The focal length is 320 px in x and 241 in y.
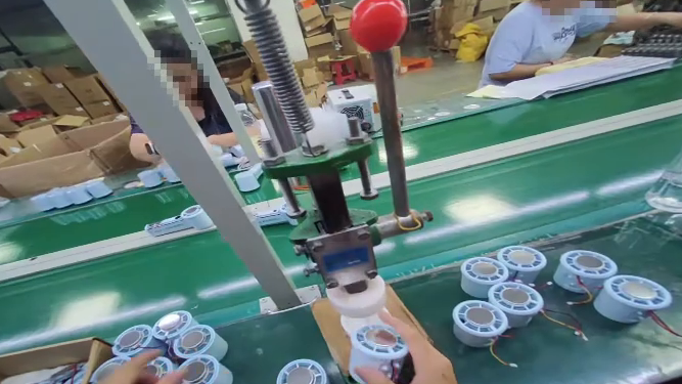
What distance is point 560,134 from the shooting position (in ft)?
2.933

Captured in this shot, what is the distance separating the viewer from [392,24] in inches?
8.34

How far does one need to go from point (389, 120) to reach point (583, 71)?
1409mm

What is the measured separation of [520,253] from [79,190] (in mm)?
1262

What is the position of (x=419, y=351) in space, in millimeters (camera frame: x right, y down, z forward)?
(74, 200, 288)

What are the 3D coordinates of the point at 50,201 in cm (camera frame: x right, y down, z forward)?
(-97.0, 4.2, 101.5)

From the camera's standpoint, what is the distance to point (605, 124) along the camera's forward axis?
2.965ft

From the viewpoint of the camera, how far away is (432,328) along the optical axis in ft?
1.369

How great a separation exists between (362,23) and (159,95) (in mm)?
157

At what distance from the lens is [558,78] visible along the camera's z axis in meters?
1.244

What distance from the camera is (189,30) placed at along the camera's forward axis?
0.799 m

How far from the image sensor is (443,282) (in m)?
0.493

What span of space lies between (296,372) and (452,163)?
0.687 metres

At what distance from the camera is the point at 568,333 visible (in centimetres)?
39.9

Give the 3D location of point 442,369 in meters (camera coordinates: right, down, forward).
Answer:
(0.094, 0.217, 0.280)

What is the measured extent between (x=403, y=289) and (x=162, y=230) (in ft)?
1.966

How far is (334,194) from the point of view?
0.230m

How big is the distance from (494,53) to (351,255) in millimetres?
1547
